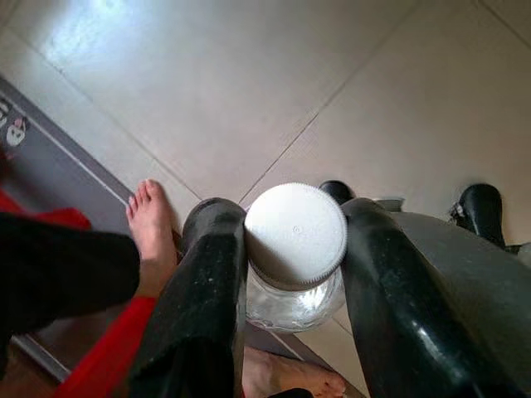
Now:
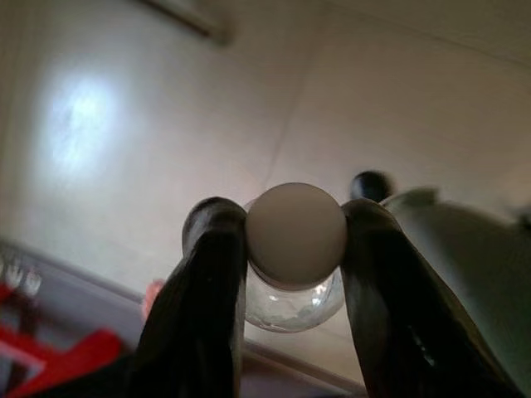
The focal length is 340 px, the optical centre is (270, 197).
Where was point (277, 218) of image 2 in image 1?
moved
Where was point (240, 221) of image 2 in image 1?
on the gripper
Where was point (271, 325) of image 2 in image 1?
moved
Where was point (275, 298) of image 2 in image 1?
moved
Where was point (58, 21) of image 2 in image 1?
out of view
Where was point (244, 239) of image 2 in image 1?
on the gripper
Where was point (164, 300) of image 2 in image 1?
on the gripper
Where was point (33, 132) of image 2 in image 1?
out of view
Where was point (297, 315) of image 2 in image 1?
moved
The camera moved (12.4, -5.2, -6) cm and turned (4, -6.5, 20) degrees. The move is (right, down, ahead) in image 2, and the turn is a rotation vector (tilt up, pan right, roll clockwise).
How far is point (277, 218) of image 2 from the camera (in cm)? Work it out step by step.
In image 1: it moved, so can't triangulate
Estimated depth ~ 8.8 cm
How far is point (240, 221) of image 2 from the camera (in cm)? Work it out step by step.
In image 1: it moves with the camera, so can't triangulate
Estimated depth ~ 8.7 cm
